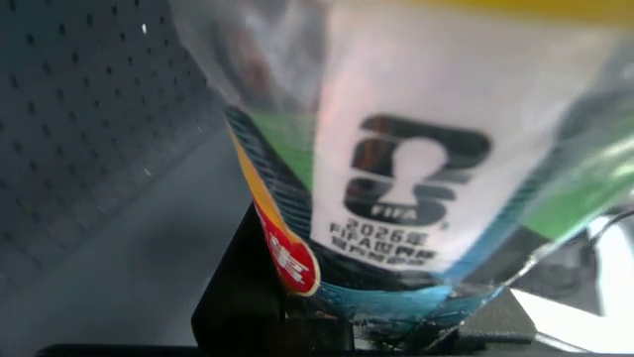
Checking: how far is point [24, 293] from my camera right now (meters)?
0.318 m
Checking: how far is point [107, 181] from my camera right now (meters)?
0.364 m
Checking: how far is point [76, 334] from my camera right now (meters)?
0.307 m
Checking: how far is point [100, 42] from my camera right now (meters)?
0.296 m
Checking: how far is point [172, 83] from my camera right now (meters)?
0.408 m
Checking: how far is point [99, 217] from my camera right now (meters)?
0.371 m
